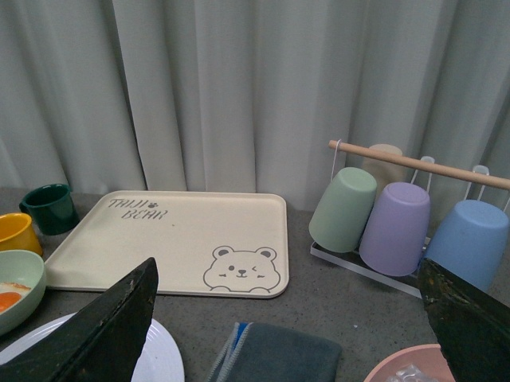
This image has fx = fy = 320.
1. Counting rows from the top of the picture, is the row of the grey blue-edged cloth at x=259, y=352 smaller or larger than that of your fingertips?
Larger.
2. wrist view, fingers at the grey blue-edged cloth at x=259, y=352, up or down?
Down.
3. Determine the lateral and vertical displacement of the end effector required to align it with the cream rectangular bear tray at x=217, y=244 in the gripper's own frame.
2.9 in to the left / 10.8 in down.
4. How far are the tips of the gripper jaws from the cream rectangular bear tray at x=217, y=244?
Around 17.7 in.
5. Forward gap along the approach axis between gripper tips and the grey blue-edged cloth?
Around 5.7 in.
